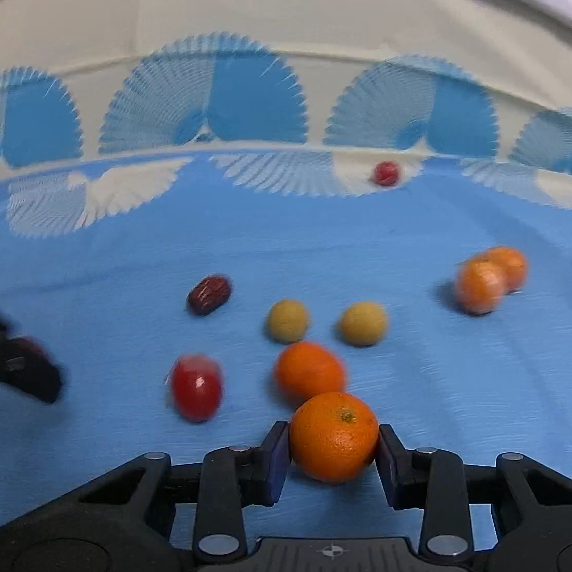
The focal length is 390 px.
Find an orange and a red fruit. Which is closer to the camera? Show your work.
Orange: at (332, 432), depth ≈ 12.7 cm
Red fruit: at (195, 379), depth ≈ 17.6 cm
Comparison: 12.7 < 17.6
Answer: orange
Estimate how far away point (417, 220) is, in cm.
35.0
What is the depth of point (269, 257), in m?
0.291
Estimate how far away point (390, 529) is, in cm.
14.6
